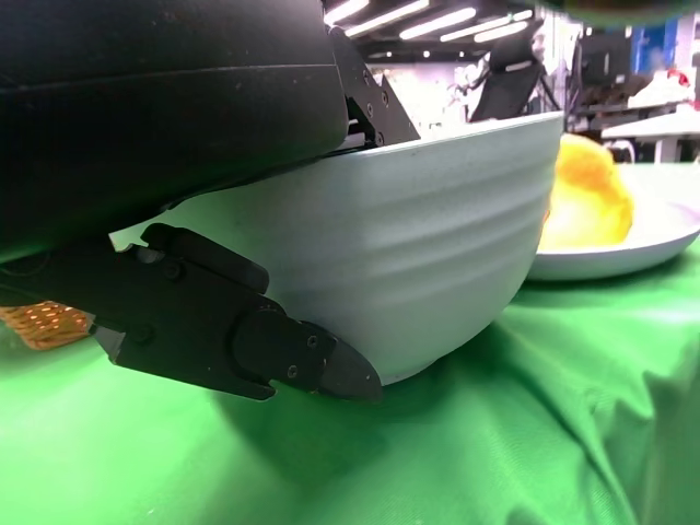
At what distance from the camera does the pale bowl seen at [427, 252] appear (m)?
0.127 meters
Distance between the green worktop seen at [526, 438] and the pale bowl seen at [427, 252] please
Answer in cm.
7.8 centimeters
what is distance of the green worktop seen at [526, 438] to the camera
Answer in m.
0.149 meters
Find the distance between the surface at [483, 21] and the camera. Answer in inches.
196.1 inches
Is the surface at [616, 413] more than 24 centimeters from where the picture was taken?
no
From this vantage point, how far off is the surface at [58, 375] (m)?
0.237 meters
